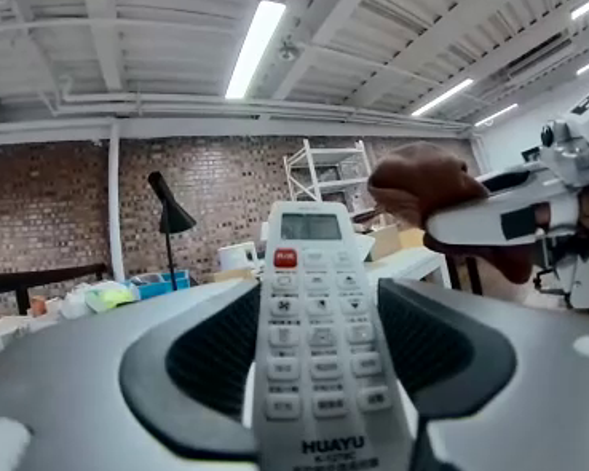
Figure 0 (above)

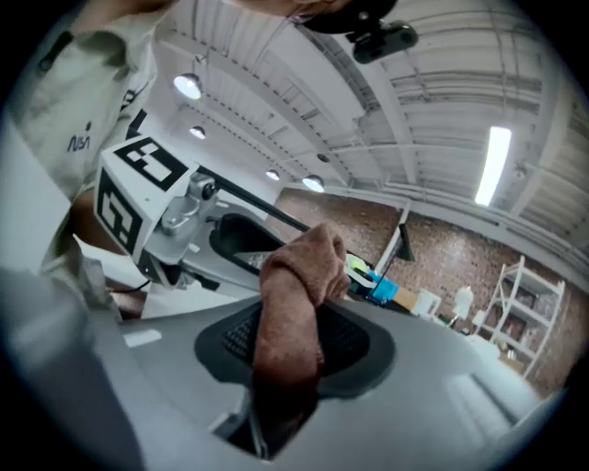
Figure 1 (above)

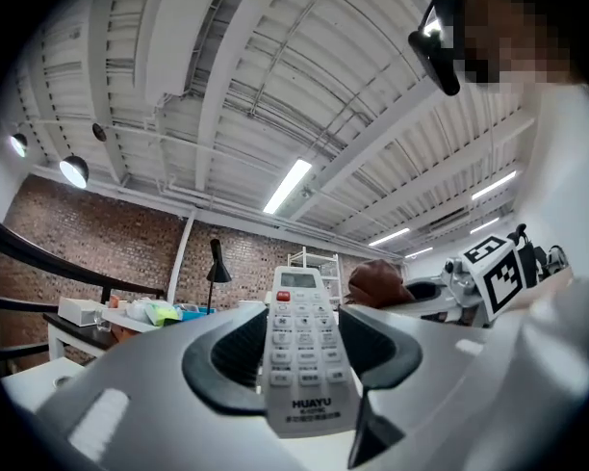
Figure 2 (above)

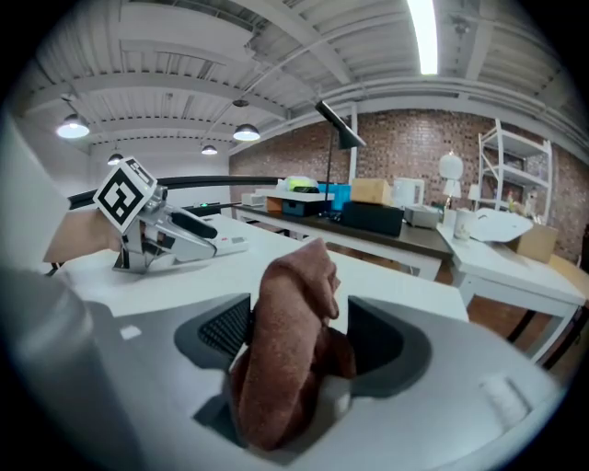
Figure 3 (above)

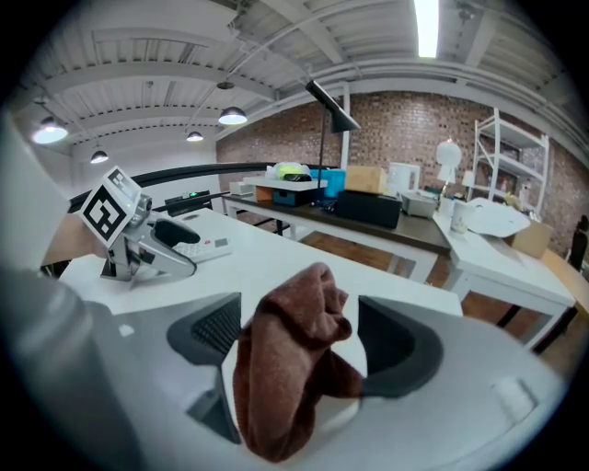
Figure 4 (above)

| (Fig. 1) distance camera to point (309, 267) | 9 cm |
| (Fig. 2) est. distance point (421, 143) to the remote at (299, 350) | 296 cm |
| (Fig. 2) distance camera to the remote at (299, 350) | 8 cm |
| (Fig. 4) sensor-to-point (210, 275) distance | 18 cm |
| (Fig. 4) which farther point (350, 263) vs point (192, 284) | point (350, 263) |
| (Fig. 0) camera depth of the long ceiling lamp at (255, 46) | 143 cm |
